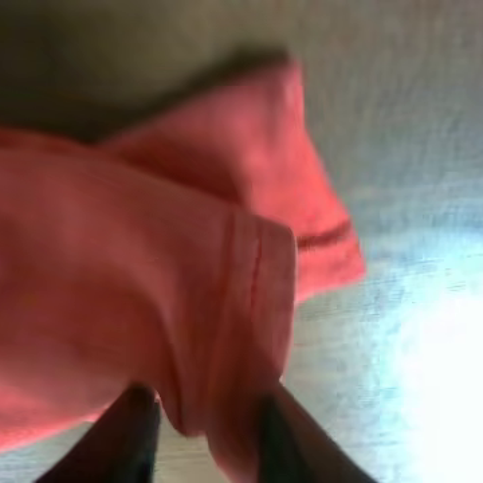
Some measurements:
Q: Fingertips: closer than 2 in to the fabric at pixel (24, 270)? True or false?
A: false
